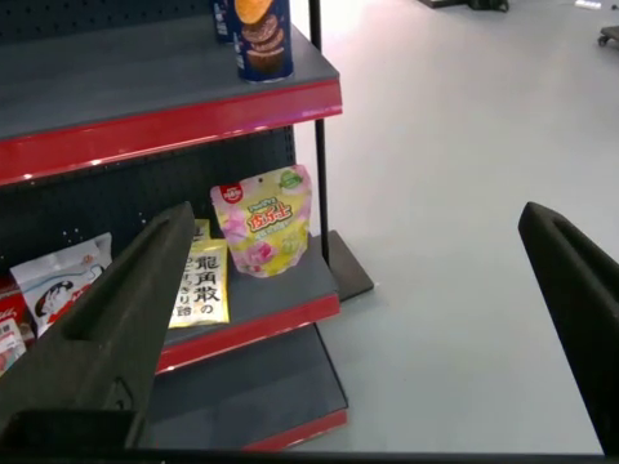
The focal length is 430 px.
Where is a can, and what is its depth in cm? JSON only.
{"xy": [262, 25], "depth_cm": 43.7}
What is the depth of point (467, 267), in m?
1.50
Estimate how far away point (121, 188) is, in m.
0.82
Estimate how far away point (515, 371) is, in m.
1.23
